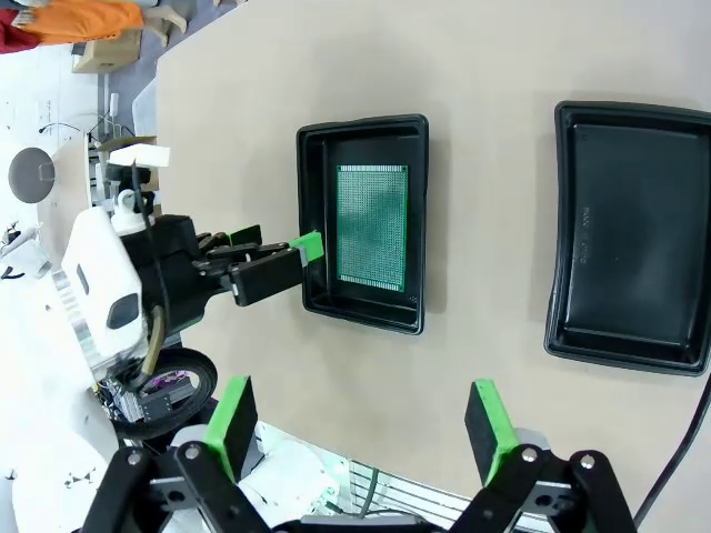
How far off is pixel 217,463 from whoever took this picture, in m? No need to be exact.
0.09 m
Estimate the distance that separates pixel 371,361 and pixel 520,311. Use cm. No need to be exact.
17 cm
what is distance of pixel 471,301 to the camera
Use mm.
344 mm
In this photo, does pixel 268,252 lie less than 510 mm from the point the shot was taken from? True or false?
true
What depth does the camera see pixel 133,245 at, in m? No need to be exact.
0.23 m
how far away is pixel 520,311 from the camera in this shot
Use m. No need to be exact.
0.32 m
